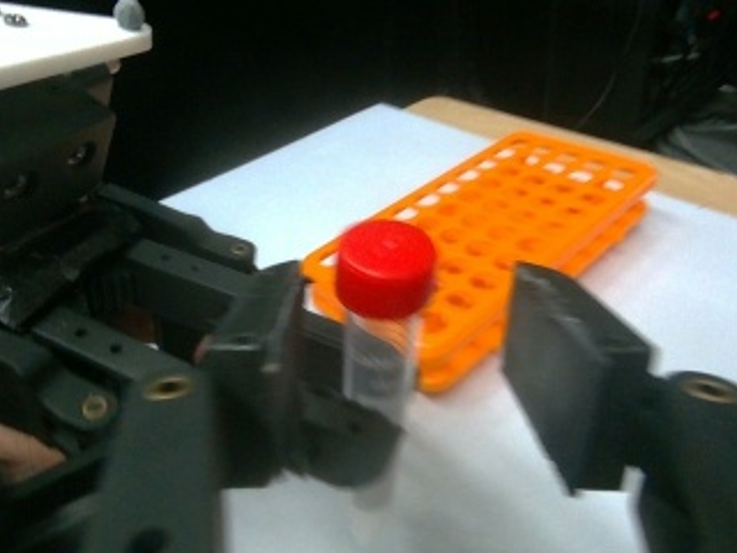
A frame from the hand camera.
How distant is pixel (245, 176) from pixel (655, 208), in centimeters? A rough figure will do. Don't use digits.
forty centimetres
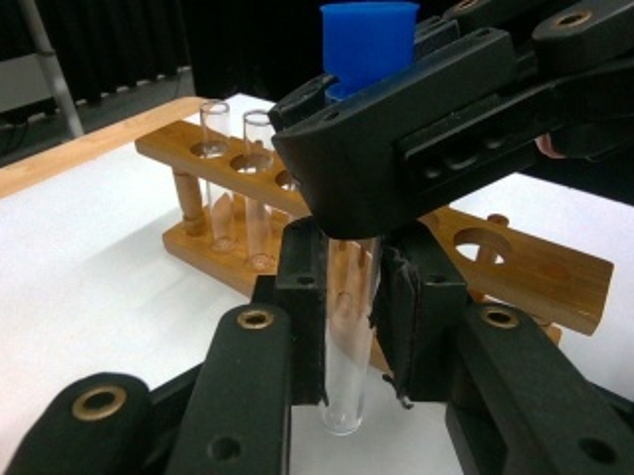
How distant is pixel (157, 123) from pixel (185, 216), in centimeters? A rough figure will do. Don't use digits.
twenty-eight centimetres
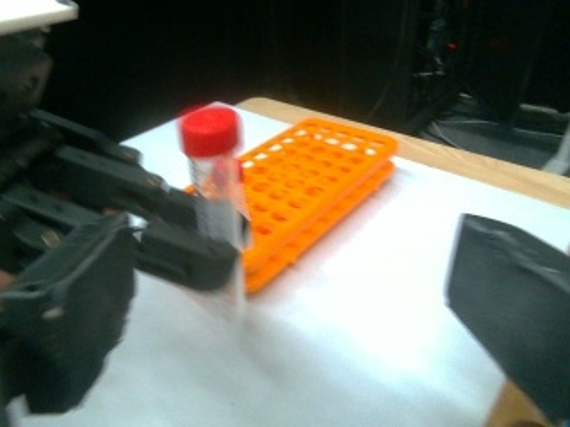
How distant is pixel (164, 331) from pixel (168, 301), in centimeters? A rough figure will do. Don't use digits.
three centimetres
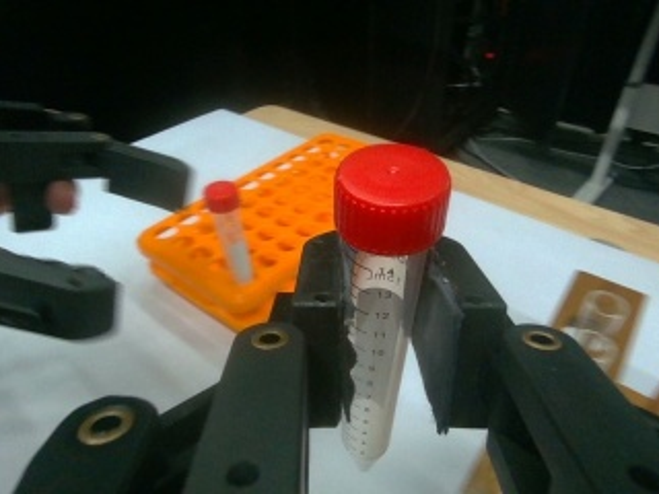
How distant is pixel (332, 412) from pixel (211, 340), in centimeters? A rough figure will do. Don't use digits.
twenty-six centimetres
